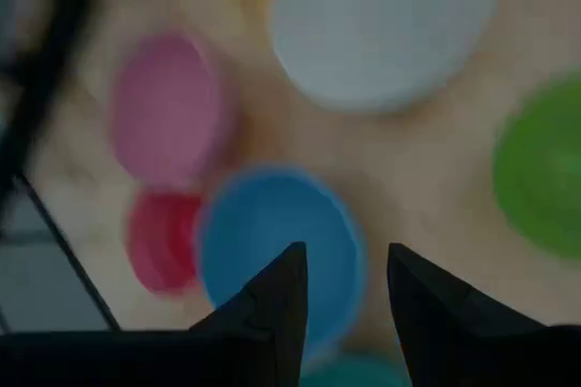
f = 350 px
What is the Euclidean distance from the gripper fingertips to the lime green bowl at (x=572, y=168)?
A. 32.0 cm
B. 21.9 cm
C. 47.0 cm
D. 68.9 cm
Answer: B
